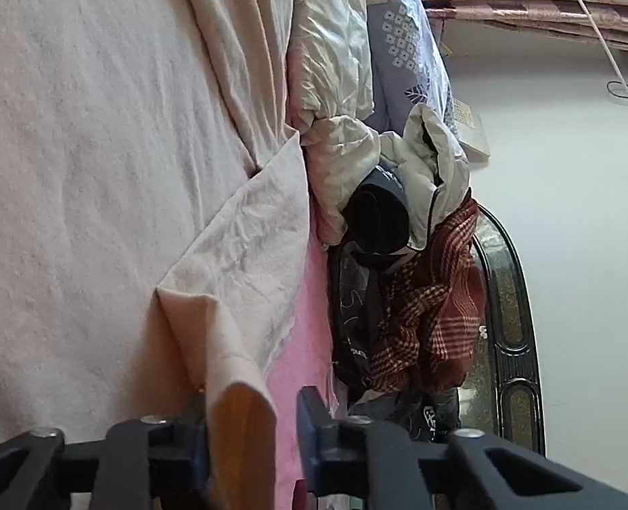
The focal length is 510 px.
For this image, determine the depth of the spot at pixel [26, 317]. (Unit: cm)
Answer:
about 10.7 cm
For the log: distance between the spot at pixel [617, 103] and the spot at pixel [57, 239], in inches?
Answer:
about 109.4 in
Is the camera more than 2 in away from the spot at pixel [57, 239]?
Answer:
yes
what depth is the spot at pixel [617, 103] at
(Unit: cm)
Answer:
about 220.7 cm
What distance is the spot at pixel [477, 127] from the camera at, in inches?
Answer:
about 85.5 in
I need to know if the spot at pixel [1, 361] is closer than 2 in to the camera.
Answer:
no
